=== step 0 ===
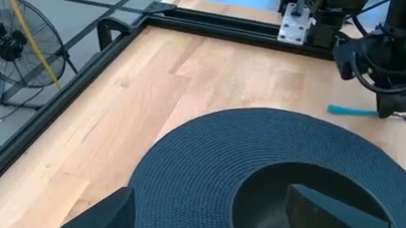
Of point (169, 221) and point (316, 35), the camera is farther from point (316, 35).
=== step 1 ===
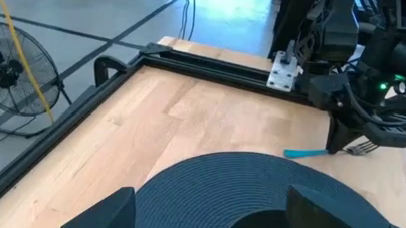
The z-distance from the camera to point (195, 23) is 335.5 cm.
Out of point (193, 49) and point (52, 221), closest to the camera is point (52, 221).
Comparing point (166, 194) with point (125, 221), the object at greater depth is point (166, 194).
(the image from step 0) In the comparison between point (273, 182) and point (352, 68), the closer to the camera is point (273, 182).
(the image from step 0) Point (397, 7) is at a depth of 40.9 cm.
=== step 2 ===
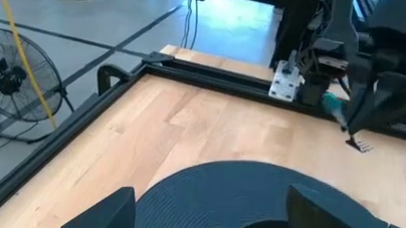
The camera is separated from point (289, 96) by 69.5 cm.
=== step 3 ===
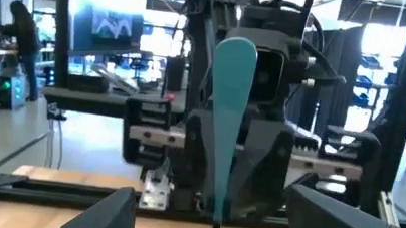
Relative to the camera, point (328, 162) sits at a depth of 23.2 cm.
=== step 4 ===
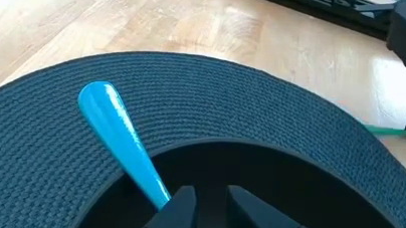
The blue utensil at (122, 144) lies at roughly 12.5 cm from the camera.
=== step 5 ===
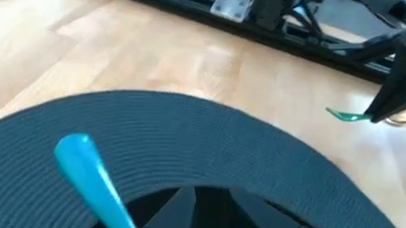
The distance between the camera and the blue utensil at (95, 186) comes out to 12.8 cm.
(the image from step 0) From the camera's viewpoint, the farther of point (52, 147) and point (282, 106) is point (282, 106).
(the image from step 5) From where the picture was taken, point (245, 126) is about 32.9 cm away.
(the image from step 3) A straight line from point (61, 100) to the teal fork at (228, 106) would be 96.3 cm long.
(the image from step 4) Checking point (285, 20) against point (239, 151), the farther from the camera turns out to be point (285, 20).
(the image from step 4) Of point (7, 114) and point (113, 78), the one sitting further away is point (113, 78).
